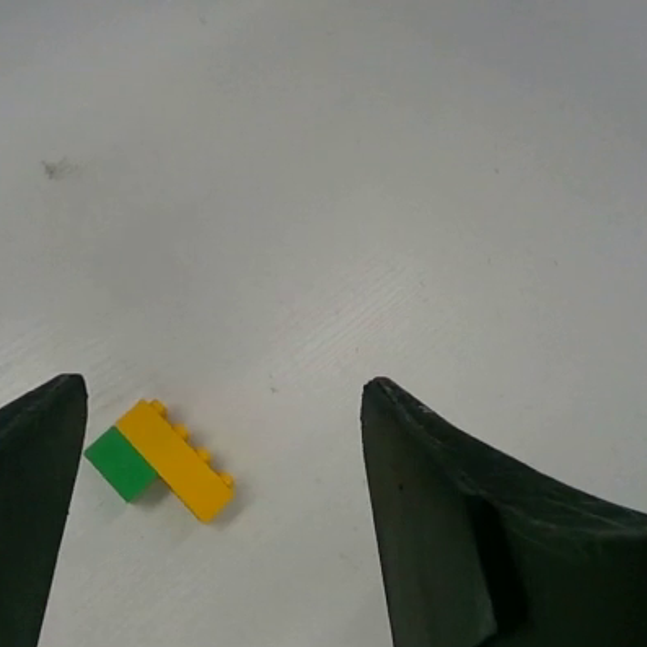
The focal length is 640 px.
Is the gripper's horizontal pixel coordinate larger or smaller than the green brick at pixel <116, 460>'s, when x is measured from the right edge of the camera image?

smaller

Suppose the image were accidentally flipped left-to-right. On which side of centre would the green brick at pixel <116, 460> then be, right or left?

right

